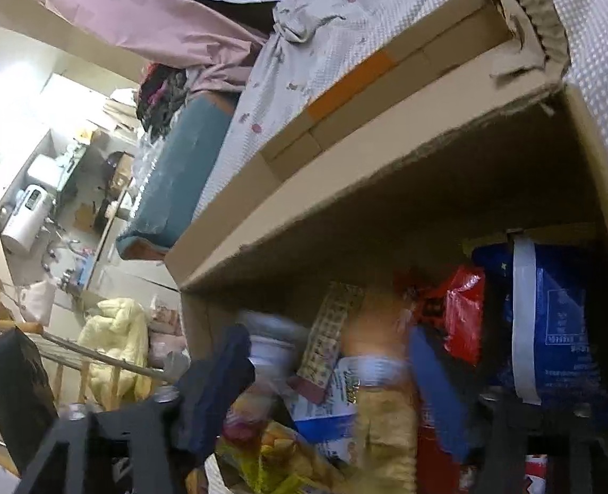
The spot at pixel [250, 438] has a depth from the camera of 18 cm.
The nearer to the camera, of the spot at pixel [126, 117] and the spot at pixel [585, 352], is the spot at pixel [585, 352].
In this image, the depth of the spot at pixel [128, 87] is roughly 257 cm.
The nearer to the camera, of the spot at pixel [57, 303] and the spot at pixel [301, 25], is the spot at pixel [301, 25].
The distance between the lens and the spot at pixel [61, 190] is 233 cm.
The direct distance between the spot at pixel [57, 303] and the spot at pixel [61, 190] works out to 100 cm.
Going straight from the spot at pixel [250, 438] to the spot at pixel [128, 87] covers 337 cm.
